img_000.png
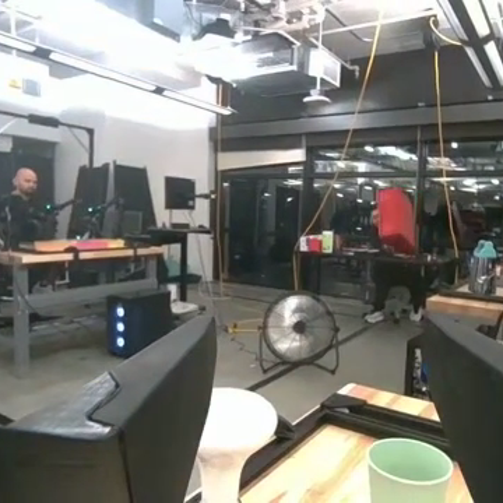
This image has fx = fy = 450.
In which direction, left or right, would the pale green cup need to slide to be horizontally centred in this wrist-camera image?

Left

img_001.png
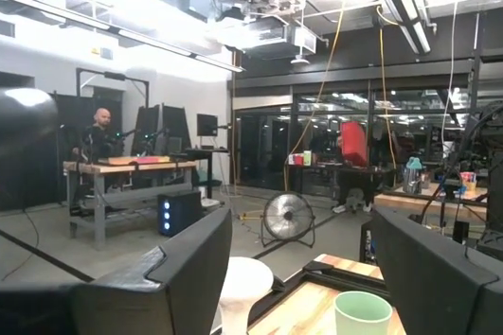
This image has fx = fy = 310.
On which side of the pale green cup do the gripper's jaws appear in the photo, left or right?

Left

